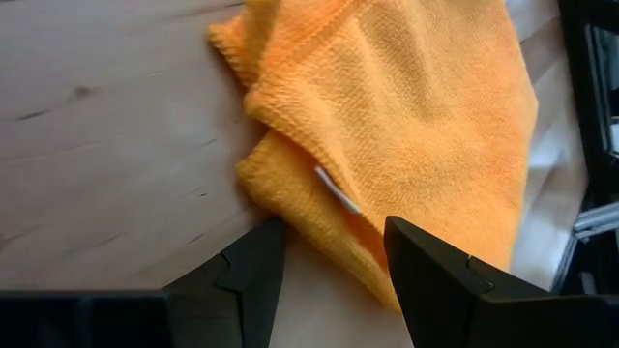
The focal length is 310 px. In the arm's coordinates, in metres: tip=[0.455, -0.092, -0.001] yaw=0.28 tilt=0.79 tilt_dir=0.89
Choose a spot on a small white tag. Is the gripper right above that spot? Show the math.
Small white tag: pixel (337, 189)
Going straight down, the gripper lands at: (333, 230)
Offset right in the image ≈ -0.001 m
Offset up in the image ≈ 0.015 m
Image right, in the arm's axes = (cos(yaw), sin(yaw)) = (cos(0.28), sin(0.28)) = (0.961, 0.276)
Image up, in the arm's axes = (-sin(yaw), cos(yaw)) = (-0.276, 0.961)
Move = offset right × image right + offset up × image up = -0.001 × (0.961, 0.276) + 0.015 × (-0.276, 0.961) = (-0.005, 0.014) m
New position = tip + move = (0.455, -0.092) + (-0.005, 0.014) = (0.450, -0.078) m
Distance to move = √((-0.005)² + 0.014²) = 0.015 m
Lined up (within 0.02 m)? 0.015 < 0.02, so yes
